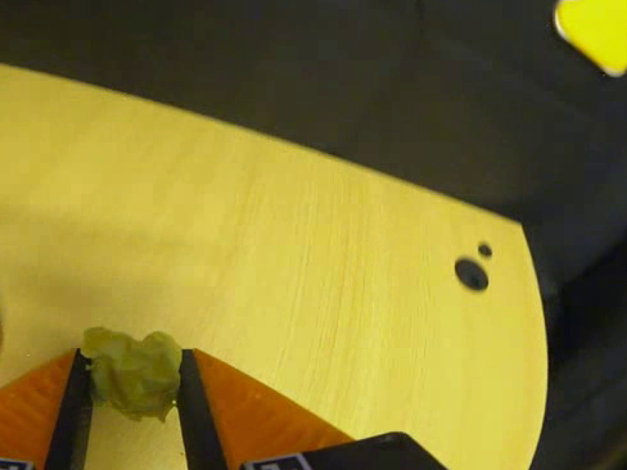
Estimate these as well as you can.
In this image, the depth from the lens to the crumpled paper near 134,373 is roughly 125 mm.
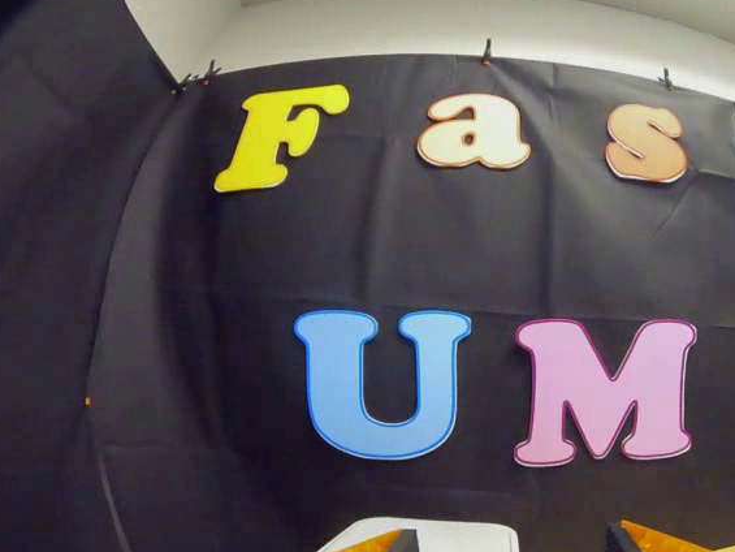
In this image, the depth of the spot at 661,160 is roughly 727 mm.
